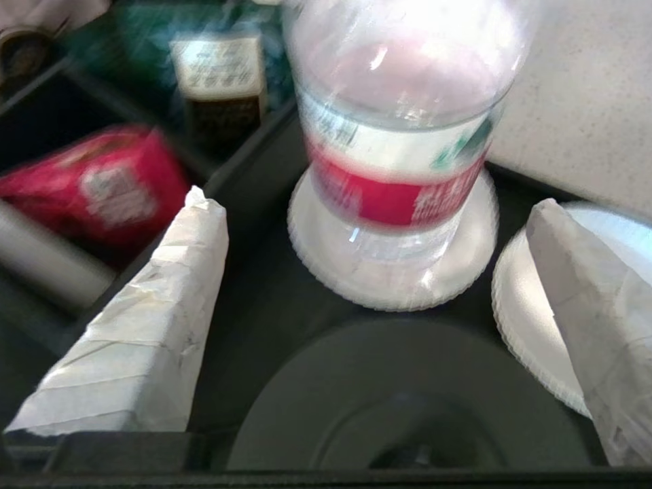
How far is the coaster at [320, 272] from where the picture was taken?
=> approximately 0.194 m
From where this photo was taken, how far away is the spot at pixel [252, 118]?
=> approximately 0.208 m
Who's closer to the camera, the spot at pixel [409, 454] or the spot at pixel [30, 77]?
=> the spot at pixel [409, 454]
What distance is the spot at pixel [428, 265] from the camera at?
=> approximately 0.186 m
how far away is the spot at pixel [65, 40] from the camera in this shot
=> approximately 0.168 m
